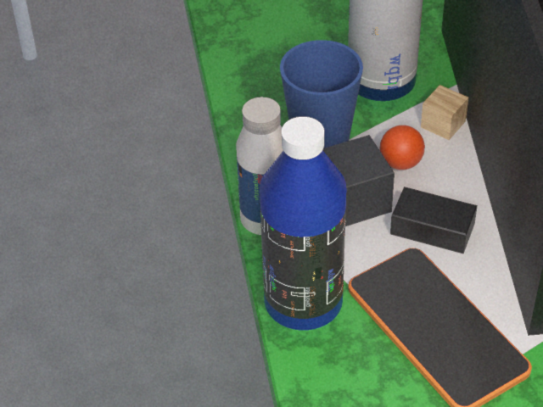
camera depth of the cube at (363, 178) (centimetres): 104.8
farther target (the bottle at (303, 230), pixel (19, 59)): pixel (19, 59)
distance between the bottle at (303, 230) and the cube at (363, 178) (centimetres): 14.7
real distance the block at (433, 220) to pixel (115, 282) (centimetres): 122.1
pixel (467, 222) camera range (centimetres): 104.5
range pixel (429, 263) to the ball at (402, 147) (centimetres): 11.4
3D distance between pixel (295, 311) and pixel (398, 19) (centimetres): 29.4
